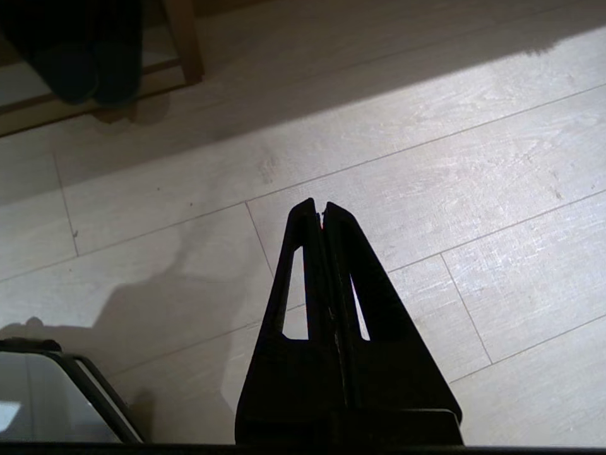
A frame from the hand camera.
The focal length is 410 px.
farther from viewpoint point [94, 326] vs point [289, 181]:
point [289, 181]
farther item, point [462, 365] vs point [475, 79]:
point [475, 79]
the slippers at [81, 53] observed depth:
62cm
